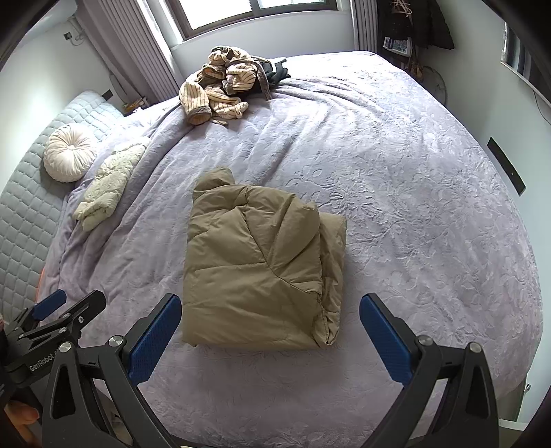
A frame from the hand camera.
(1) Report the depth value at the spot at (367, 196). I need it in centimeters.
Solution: The range from the camera to the spot at (367, 196) is 46.0 centimeters.
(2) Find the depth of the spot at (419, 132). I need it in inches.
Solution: The camera sees the spot at (419, 132) at a depth of 19.9 inches.
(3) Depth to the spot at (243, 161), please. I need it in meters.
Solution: Looking through the camera, the spot at (243, 161) is about 0.612 meters away.
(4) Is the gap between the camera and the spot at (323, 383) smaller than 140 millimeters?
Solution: no
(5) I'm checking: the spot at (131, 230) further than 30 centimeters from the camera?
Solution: yes
